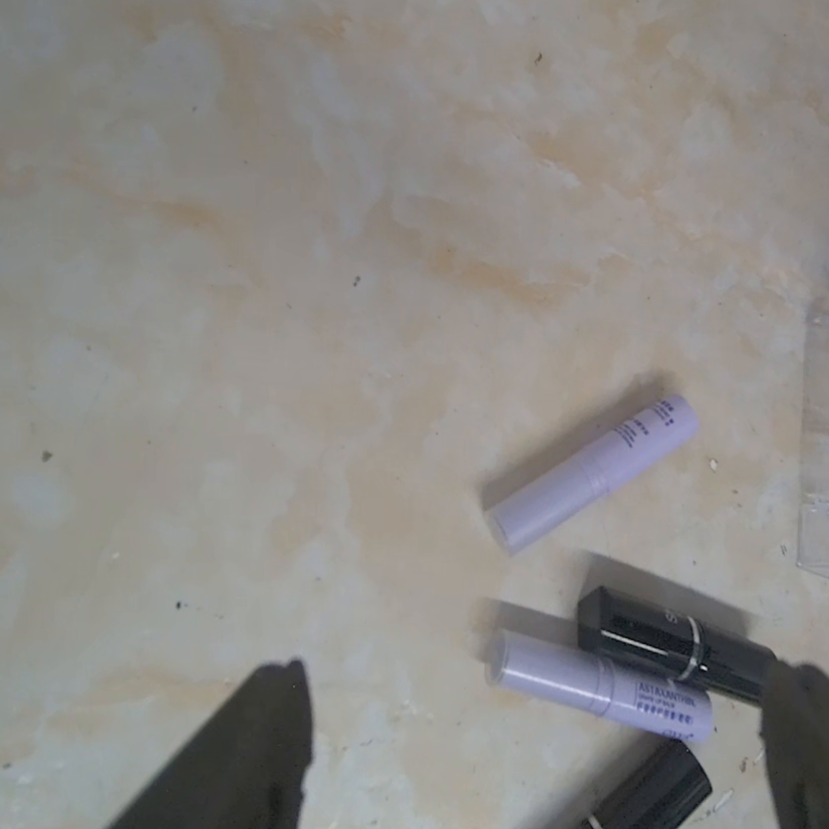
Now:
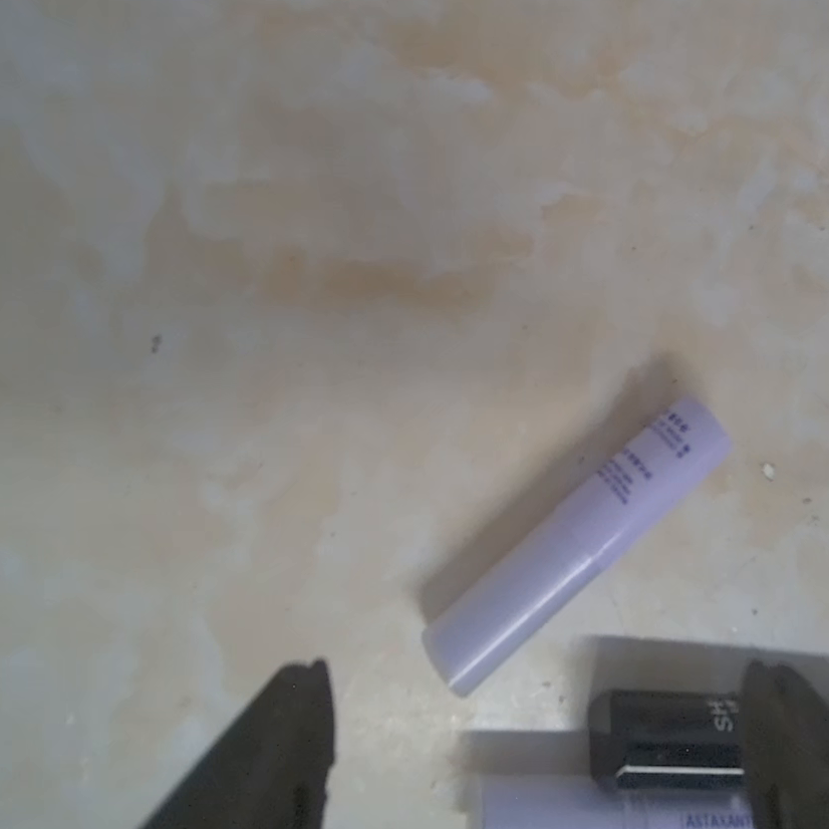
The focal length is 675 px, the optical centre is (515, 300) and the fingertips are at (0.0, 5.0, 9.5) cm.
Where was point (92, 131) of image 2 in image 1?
[350, 146]
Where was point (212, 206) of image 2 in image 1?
[408, 207]
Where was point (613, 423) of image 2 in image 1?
[621, 406]
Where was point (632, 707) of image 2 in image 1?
[615, 597]
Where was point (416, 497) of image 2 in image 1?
[491, 422]
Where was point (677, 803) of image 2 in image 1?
[635, 671]
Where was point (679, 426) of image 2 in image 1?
[668, 408]
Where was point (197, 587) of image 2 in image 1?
[344, 447]
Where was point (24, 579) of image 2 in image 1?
[239, 412]
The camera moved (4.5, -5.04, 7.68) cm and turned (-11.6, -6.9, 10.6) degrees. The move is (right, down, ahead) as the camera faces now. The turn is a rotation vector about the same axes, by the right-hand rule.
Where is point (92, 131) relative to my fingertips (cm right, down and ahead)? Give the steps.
In image 1: (350, 146)
Lens distortion: small
With the camera's turn undone = (350, 146) rotated by (11.6, 6.9, -10.6) degrees = (387, 28)
Disparity in x = 387 - 92 = 295 px
Pixels from centre = 387 - 515 = -128 px
Depth = (focal length * move right - pixels from centre * move ahead) / disparity = (675 * 4.5 - (-128) * 7.68) / 295 = (3037.5 - (-983.04)) / 295 = 4020.54 / 295 = 13.6 cm
Right of the camera ≈ -8.6 cm
Down from the camera ≈ -3.2 cm
From the fingertips = (right, down, depth) - fingertips = (-8.6, -3.2, 13.6) - (0.0, 5.0, 9.5) = (-8.6, -8.2, 4.1) cm
If I closed now, would that point be between the fingertips? no
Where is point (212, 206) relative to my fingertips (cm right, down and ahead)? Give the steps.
In image 1: (408, 207)
Lens distortion: small
With the camera's turn undone = (408, 207) rotated by (11.6, 6.9, -10.6) degrees = (458, 80)
Disparity in x = 458 - 212 = 246 px
Pixels from centre = 458 - 515 = -57 px
Depth = (focal length * move right - pixels from centre * move ahead) / disparity = (675 * 4.5 - (-57) * 7.68) / 246 = (3037.5 - (-437.76)) / 246 = 3475.26 / 246 = 14.1 cm
Right of the camera = (x - centre x) * depth / focal length = (212 - 515) * 14.1 / 675 = -6.3 cm
Down from the camera = (y - centre y) * depth / focal length = (206 - 300) * 14.1 / 675 = -2.0 cm
From the fingertips = (right, down, depth) - fingertips = (-6.3, -2.0, 14.1) - (0.0, 5.0, 9.5) = (-6.3, -7.0, 4.6) cm
If I closed now, would that point be between the fingertips? no
